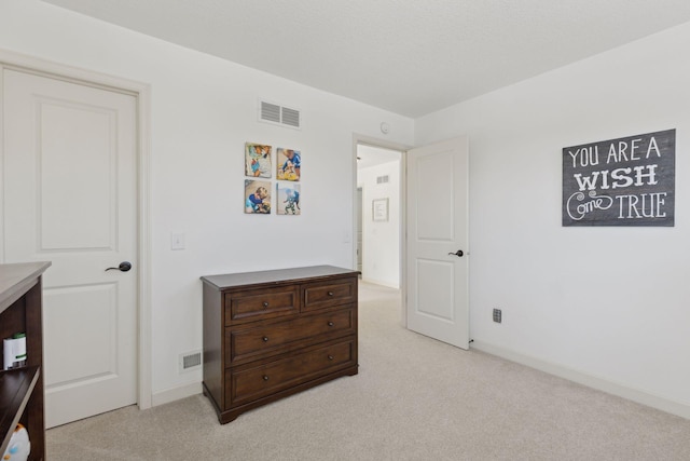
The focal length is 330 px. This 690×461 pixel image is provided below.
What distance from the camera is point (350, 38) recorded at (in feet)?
7.53

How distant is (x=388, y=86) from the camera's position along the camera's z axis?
122 inches

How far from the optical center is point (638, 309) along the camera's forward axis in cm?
235

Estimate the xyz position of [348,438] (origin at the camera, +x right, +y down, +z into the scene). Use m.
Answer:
(0.02, 1.23, 1.94)

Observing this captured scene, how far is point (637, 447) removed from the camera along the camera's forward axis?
1.85 meters

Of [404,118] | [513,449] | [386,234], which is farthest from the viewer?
[386,234]

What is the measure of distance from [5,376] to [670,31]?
4024mm

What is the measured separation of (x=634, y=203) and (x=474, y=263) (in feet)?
4.54

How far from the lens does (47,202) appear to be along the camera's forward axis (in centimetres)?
199

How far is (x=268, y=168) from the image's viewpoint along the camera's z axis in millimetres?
2789

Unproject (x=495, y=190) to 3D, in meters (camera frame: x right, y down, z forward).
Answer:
(1.48, -0.39, 3.21)

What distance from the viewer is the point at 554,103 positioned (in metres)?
2.77

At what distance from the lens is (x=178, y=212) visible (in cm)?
238

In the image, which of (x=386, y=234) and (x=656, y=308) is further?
(x=386, y=234)

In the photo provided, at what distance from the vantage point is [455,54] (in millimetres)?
2520

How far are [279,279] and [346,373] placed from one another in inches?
39.6

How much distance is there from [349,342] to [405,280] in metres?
1.42

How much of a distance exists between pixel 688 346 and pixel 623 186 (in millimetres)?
1136

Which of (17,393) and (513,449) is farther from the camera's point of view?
(513,449)

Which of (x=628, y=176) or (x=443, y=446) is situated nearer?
(x=443, y=446)

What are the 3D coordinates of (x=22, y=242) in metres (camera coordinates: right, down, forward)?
(-1.90, 0.07, 1.92)

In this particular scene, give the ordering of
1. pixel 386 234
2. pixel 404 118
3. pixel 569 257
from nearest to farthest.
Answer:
pixel 569 257
pixel 404 118
pixel 386 234

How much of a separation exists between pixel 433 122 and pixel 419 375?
2711 millimetres
